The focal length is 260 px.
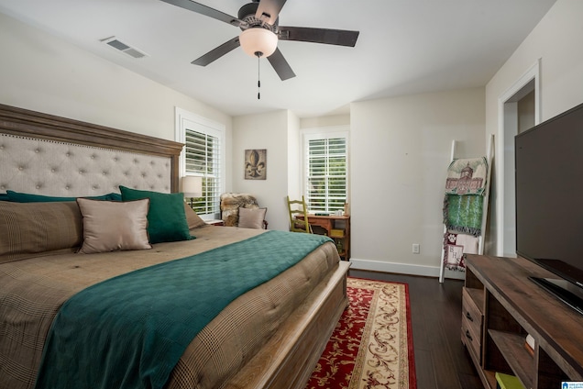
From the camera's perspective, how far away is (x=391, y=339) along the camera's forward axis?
200cm

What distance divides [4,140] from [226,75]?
2.00 metres

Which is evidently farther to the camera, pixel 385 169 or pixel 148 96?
pixel 385 169

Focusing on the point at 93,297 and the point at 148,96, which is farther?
the point at 148,96

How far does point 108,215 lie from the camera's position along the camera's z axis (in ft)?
5.98

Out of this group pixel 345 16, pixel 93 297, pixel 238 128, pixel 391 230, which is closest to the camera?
pixel 93 297

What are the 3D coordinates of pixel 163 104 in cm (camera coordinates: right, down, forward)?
(-161, -114, 327)

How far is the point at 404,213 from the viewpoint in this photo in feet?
11.9

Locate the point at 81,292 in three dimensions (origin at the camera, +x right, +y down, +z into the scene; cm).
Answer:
(-86, 40, 106)

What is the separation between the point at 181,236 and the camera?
221 cm

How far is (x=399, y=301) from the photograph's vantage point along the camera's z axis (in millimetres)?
2687

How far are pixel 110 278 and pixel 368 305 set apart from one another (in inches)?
88.5

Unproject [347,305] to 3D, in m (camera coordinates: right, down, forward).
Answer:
(0.55, 1.08, 2.52)

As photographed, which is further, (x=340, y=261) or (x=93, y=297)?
(x=340, y=261)

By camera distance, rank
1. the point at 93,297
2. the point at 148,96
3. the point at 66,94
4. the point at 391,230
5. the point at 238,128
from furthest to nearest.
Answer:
the point at 238,128
the point at 391,230
the point at 148,96
the point at 66,94
the point at 93,297

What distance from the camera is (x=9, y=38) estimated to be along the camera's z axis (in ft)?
6.52

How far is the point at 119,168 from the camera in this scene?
2.67 metres

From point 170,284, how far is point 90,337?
0.99 ft

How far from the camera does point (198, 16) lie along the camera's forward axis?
1.98 m

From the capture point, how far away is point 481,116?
3.31 metres

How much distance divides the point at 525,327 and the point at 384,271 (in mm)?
2820

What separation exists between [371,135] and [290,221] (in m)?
1.82

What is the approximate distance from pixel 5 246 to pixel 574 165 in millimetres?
2886
